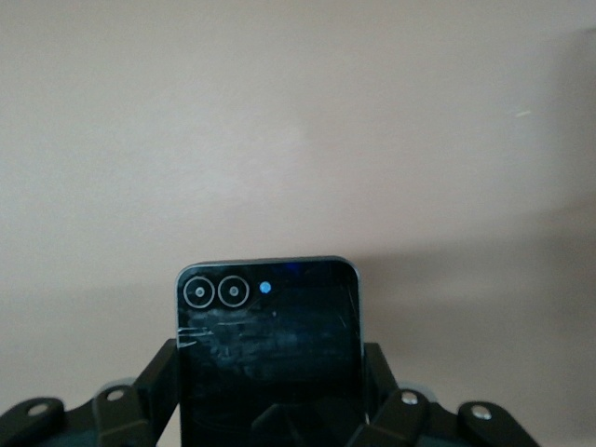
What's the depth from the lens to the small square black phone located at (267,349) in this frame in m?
approximately 0.145 m

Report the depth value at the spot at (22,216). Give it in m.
approximately 0.327 m

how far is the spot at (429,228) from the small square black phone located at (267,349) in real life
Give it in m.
approximately 0.225 m

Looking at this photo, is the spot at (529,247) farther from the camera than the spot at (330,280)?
yes

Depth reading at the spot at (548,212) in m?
approximately 0.320 m

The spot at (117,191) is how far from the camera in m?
approximately 0.324 m

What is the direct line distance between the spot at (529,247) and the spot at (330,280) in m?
approximately 0.261 m

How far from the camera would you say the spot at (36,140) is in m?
approximately 0.323 m

